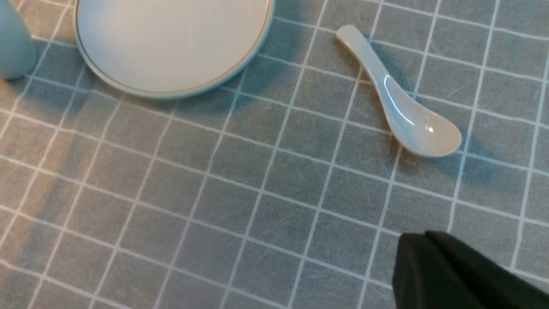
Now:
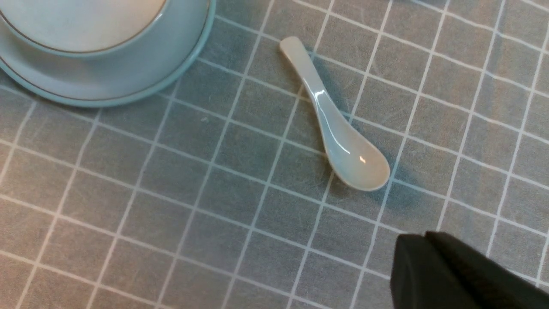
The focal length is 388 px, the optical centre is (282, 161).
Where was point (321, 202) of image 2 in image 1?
[390, 181]
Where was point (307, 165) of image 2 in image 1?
[371, 144]
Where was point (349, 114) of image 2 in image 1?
[412, 92]
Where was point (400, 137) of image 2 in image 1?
[469, 111]
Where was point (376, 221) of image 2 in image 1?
[453, 198]
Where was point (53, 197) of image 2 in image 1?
[133, 185]
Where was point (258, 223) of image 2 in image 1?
[325, 204]
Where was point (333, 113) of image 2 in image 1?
[396, 89]
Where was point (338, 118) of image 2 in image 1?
[401, 93]
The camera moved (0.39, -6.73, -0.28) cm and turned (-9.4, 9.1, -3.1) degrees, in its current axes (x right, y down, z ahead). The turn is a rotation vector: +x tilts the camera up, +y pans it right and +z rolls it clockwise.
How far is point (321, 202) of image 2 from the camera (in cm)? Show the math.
In image 1: (390, 181)
Lens distortion: small
Corrected for the turn = (390, 181) rotated by (9.4, -9.1, 3.1) degrees = (327, 121)
Shift in y = 121 - 202 = -81 px
Pixels from centre = 121 - 161 = -40 px
Depth = (focal length * move down - pixels from centre * move ahead) / shift = (388 * (-6.73) - (-40) * (-0.28)) / (-81) = (-2611.24 - 11.2) / (-81) = -2622.44 / (-81) = 32.4 cm
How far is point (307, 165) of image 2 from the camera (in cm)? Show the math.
In image 1: (371, 144)
Lens distortion: small
Corrected for the turn = (371, 144) rotated by (9.4, -9.1, 3.1) degrees = (311, 83)
Shift in y = 83 - 165 = -82 px
Pixels from centre = 83 - 161 = -78 px
Depth = (focal length * move down - pixels from centre * move ahead) / shift = (388 * (-6.73) - (-78) * (-0.28)) / (-82) = (-2611.24 - 21.84) / (-82) = -2633.08 / (-82) = 32.1 cm
